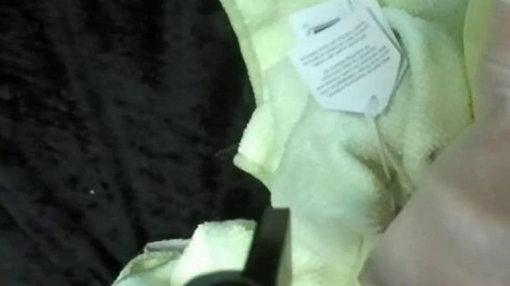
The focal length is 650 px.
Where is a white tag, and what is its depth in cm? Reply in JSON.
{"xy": [350, 52], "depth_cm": 24.0}
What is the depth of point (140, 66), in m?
0.28
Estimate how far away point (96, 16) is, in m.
0.28
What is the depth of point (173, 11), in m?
0.27
